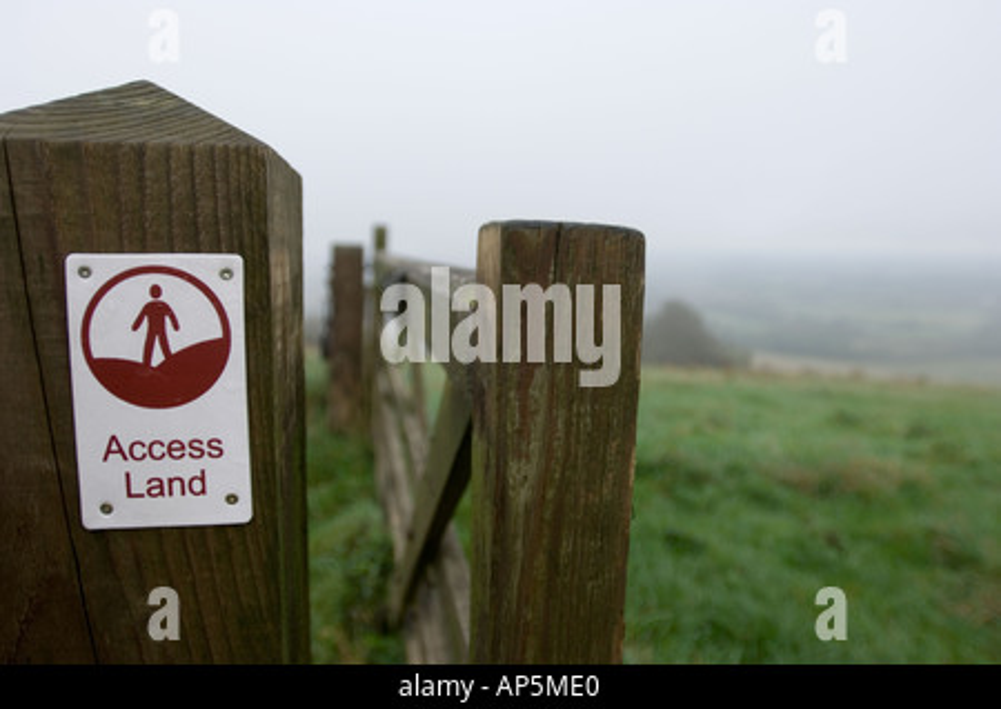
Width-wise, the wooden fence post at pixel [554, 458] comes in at 10 centimetres.
